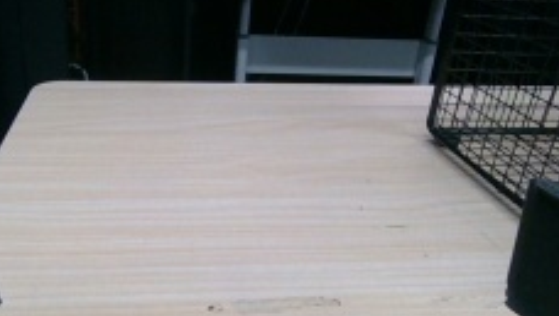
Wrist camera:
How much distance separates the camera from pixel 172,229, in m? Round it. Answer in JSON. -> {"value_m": 0.27}
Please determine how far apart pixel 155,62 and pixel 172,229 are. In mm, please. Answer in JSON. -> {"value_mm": 1713}
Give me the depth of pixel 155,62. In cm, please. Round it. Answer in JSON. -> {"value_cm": 189}
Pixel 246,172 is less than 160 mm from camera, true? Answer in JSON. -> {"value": false}
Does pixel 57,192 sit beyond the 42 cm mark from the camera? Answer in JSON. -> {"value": false}
